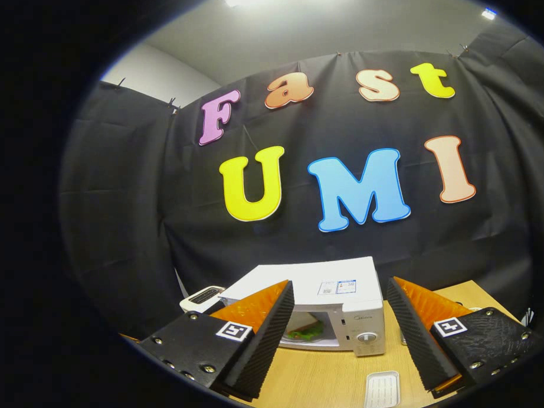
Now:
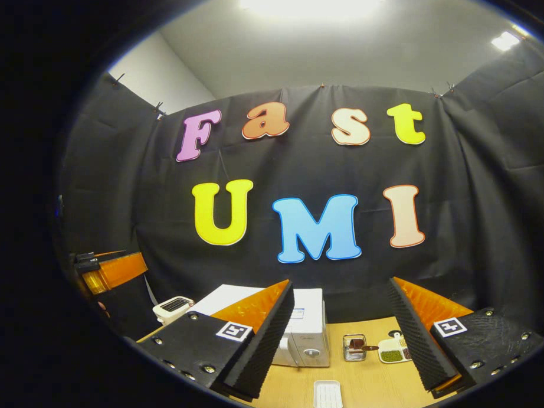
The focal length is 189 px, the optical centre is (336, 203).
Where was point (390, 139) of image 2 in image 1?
[420, 94]
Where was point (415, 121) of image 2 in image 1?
[441, 77]
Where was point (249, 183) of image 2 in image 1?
[279, 149]
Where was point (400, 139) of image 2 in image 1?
[431, 93]
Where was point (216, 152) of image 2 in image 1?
[240, 128]
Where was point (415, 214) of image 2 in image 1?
[461, 165]
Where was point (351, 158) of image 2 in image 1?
[384, 113]
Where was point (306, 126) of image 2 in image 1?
[331, 88]
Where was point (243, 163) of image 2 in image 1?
[270, 132]
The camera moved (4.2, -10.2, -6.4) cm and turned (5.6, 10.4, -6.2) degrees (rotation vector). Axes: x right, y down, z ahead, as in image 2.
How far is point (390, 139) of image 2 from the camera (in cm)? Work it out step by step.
In image 1: (420, 94)
Lens distortion: too large to triangulate
Depth by eye ≈ 80.9 cm
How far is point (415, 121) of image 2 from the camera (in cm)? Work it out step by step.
In image 1: (441, 77)
Lens distortion: too large to triangulate
Depth by eye ≈ 83.3 cm
